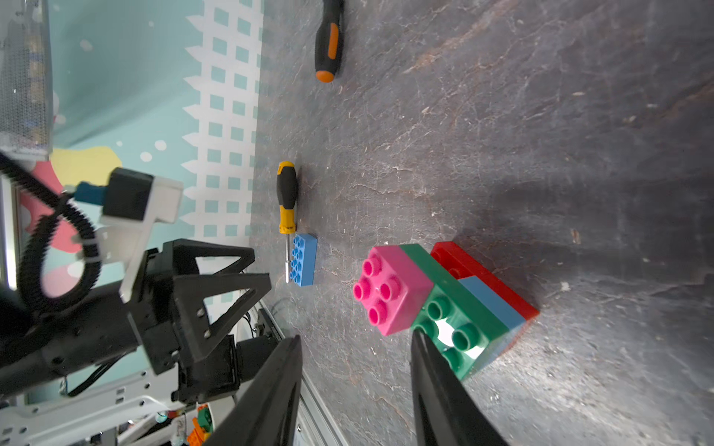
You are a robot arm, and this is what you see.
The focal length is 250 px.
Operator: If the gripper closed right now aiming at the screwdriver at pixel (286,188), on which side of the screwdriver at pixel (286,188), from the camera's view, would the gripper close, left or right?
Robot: right
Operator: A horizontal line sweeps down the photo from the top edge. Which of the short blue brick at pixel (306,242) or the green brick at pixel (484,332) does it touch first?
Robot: the short blue brick
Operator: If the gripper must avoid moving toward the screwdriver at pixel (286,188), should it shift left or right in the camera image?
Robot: right
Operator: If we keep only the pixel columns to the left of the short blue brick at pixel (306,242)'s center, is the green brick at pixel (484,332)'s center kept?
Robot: no
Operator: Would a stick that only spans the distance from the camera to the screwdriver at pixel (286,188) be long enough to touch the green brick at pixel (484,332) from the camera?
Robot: yes
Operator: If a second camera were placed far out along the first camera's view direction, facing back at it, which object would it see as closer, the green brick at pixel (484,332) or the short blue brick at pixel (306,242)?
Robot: the short blue brick
